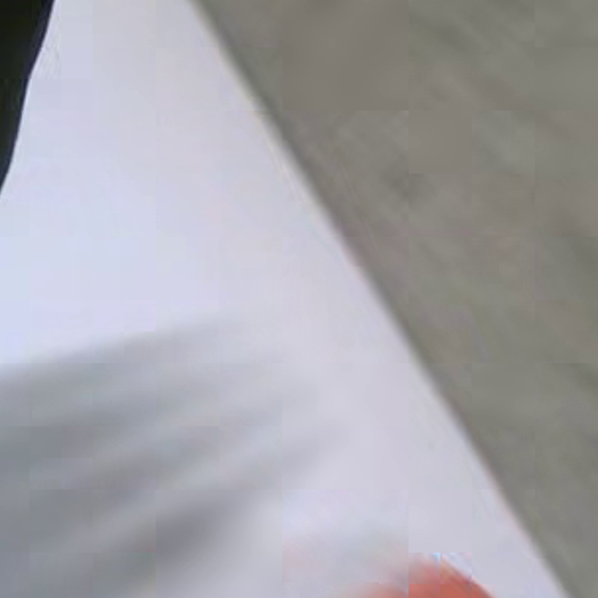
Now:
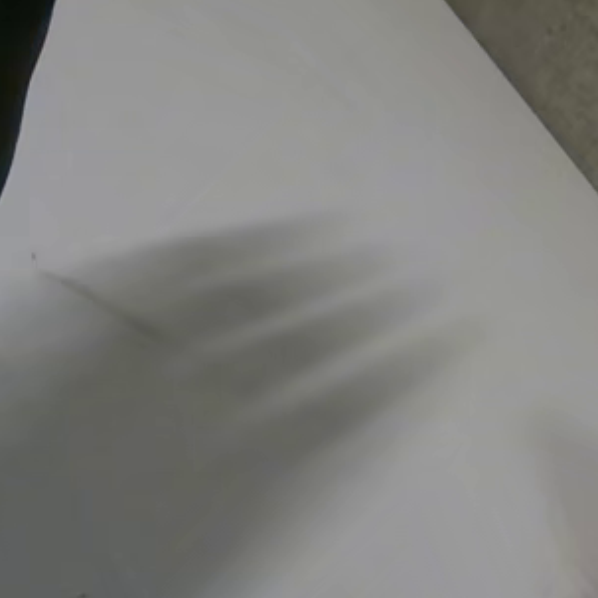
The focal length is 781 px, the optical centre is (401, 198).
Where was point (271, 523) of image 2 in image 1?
out of view
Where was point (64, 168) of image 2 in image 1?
out of view
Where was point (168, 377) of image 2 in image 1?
out of view
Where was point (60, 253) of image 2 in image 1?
out of view
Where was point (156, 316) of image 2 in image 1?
out of view
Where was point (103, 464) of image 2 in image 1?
out of view
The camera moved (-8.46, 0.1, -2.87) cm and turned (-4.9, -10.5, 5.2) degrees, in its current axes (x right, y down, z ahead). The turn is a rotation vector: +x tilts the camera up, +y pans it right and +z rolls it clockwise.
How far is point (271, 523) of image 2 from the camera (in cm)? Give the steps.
In image 1: out of view, so can't triangulate
Depth ~ 22.0 cm
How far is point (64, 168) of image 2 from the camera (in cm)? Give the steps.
In image 1: out of view, so can't triangulate
Depth ~ 25.1 cm
